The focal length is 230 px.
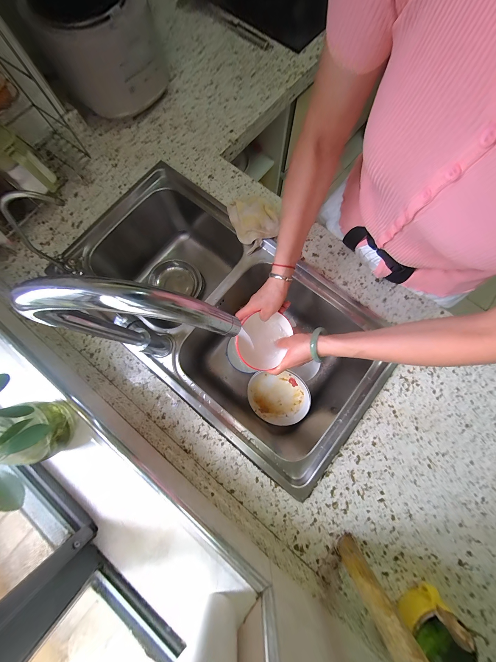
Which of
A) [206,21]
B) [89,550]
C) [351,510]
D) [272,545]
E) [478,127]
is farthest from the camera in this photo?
[206,21]

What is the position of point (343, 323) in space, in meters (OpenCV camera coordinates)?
(0.285, -0.023, 0.678)

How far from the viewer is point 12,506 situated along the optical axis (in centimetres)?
22.3

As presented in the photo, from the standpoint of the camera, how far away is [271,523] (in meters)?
0.42

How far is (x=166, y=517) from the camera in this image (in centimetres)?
33.7

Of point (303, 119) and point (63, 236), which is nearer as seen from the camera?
point (63, 236)

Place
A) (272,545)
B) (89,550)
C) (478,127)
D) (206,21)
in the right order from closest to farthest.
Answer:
(478,127) → (89,550) → (272,545) → (206,21)

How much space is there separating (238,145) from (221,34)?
38.6 centimetres

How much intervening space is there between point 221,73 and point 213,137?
0.755 ft

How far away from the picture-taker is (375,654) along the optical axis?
35.4 centimetres

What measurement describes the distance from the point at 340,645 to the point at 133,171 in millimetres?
1020

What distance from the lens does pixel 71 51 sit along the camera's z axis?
0.49 meters

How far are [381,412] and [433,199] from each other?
0.39 metres

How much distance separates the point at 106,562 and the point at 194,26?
1.30 m

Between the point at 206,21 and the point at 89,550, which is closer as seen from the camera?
the point at 89,550

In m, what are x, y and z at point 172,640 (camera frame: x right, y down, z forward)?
(-0.097, 0.400, 0.293)

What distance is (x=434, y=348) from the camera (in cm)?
31.1

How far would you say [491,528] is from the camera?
0.42 meters

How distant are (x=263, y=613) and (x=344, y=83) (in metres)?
0.65

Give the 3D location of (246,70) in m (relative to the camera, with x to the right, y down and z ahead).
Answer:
(-0.004, -0.753, 0.655)

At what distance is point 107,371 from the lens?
1.580 feet

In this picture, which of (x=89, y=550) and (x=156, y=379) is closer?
(x=89, y=550)

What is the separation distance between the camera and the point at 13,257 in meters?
0.53
